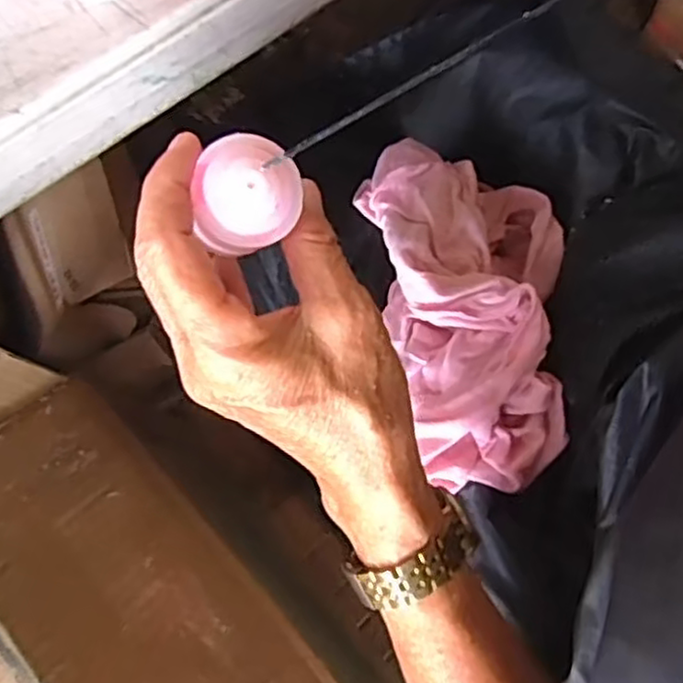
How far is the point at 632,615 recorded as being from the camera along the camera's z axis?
8.43 inches

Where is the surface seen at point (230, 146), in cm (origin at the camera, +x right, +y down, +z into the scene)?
(-3.7, -6.6, 23.5)

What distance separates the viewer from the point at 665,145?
418 mm

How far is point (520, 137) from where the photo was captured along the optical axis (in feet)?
1.52

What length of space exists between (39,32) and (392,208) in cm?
20.9

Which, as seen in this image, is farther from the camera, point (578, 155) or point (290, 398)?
point (578, 155)

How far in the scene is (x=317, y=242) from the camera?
0.821 ft

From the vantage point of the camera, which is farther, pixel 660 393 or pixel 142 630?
pixel 142 630

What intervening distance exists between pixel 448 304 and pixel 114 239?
31.5cm

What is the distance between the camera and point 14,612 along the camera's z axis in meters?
0.42

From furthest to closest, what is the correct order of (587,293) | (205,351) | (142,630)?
(142,630), (587,293), (205,351)

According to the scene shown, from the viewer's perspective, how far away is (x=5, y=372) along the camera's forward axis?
438mm

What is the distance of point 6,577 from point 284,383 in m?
0.29

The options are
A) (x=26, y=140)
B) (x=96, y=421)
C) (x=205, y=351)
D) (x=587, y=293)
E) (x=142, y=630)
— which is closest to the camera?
(x=205, y=351)

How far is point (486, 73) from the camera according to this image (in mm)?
471

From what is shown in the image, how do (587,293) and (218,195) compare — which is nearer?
(218,195)

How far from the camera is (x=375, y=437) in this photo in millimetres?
239

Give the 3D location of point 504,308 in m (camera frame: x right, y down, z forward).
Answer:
(0.085, -0.018, 0.375)

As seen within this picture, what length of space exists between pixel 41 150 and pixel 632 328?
281mm

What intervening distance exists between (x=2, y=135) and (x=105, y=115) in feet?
0.14

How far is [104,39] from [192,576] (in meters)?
0.32

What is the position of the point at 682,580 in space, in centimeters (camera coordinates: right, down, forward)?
(9.4, 6.6, 20.3)

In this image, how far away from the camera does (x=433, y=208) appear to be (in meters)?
0.41
